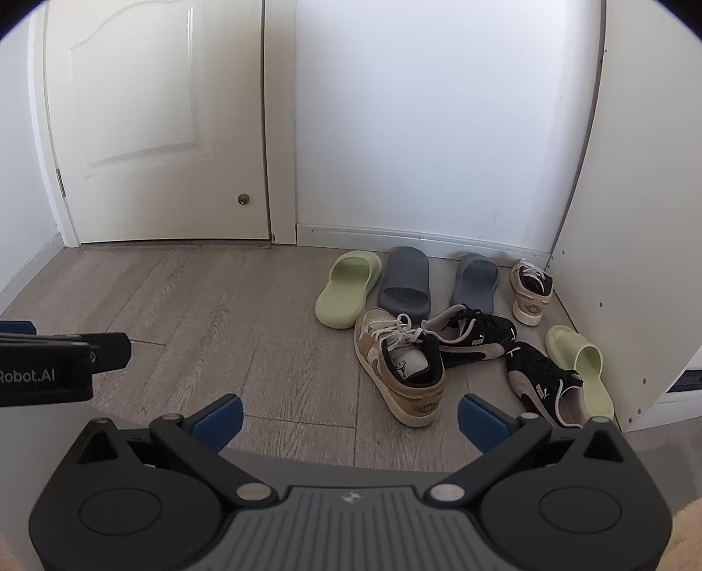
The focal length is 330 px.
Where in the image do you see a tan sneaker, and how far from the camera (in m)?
(402, 367), 0.472 m

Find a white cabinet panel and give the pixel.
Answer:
(636, 264)

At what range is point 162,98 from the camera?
1.875ft

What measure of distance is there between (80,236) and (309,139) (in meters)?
0.901

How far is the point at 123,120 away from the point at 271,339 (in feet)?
2.393

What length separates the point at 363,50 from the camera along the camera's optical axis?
0.520 m

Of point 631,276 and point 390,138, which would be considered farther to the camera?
point 390,138

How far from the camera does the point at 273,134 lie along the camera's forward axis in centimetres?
65.7

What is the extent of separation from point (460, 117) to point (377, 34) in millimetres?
260

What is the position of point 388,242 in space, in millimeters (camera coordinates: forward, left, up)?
(841, -90, 195)

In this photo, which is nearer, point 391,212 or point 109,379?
point 109,379

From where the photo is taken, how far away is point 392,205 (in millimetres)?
776

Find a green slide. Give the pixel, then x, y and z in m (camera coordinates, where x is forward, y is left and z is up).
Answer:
(349, 288), at (0.699, 0.011, 0.060)

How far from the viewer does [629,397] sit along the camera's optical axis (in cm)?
46.9

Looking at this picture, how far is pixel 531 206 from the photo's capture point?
728mm

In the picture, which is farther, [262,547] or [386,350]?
[386,350]

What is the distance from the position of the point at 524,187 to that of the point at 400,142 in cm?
33.1

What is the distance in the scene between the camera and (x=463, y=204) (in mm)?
752

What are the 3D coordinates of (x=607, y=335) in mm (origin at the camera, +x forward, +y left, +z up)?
(568, -559, -42)

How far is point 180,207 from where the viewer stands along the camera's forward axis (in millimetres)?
786
